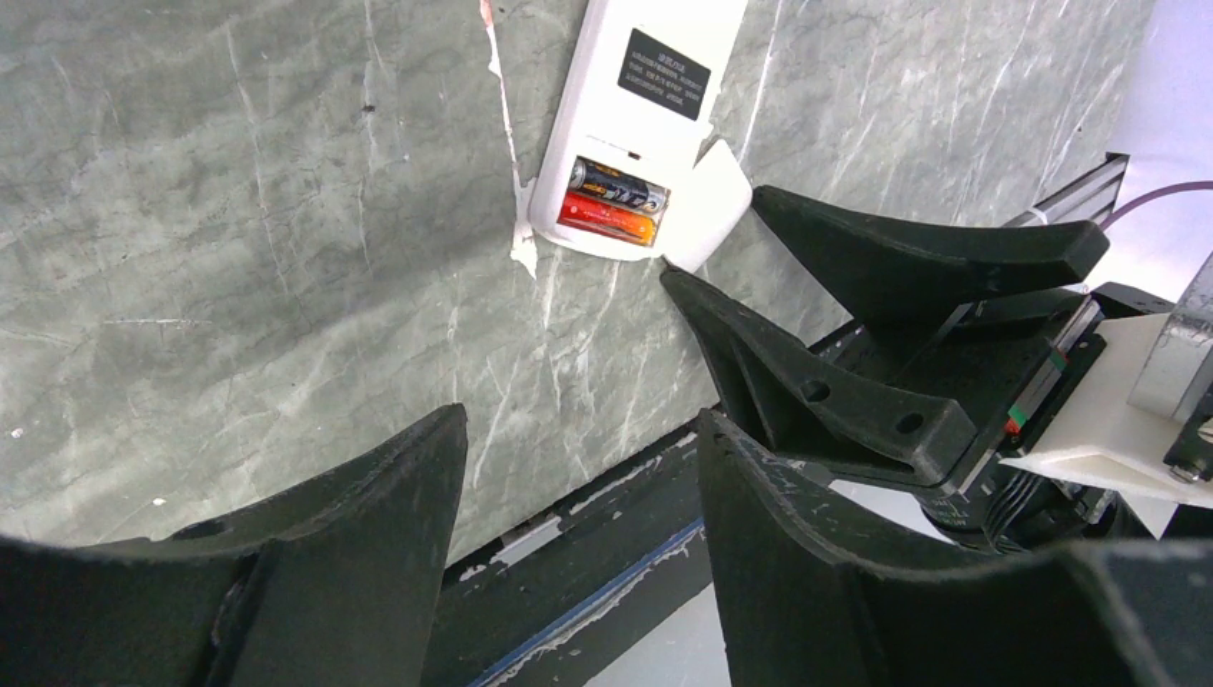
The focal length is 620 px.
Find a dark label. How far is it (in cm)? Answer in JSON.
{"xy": [663, 78], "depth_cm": 19.4}
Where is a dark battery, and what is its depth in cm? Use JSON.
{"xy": [600, 182], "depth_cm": 19.9}
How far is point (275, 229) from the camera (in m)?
0.158
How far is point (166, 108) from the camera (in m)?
0.136
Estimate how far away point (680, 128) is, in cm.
20.6
